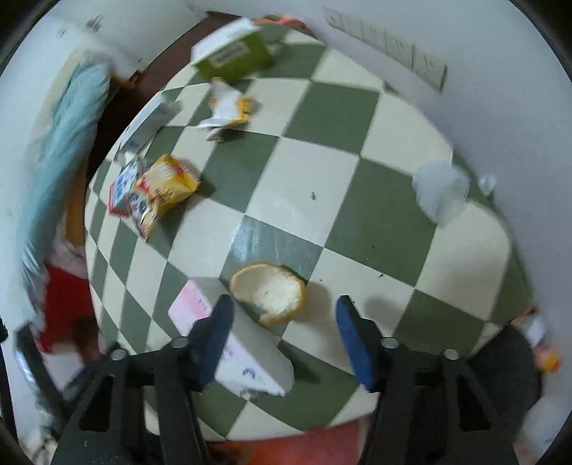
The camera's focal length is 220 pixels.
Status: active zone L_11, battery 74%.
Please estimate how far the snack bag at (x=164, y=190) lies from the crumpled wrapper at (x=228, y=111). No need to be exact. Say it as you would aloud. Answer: Four inches.
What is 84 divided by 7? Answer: It's 12.
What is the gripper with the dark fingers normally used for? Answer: It is used for grasping and picking up objects.
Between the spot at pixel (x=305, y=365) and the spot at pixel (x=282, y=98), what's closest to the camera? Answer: The spot at pixel (x=305, y=365).
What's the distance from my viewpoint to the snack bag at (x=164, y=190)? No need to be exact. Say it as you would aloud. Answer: Seven inches.
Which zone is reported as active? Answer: The active zone is L_11.
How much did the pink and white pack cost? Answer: The photo doesn't show what the pack cost, so I can't tell.
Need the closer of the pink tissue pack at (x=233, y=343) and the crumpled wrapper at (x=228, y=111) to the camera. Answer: The pink tissue pack.
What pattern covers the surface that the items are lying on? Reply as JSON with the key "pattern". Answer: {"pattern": "checkered"}
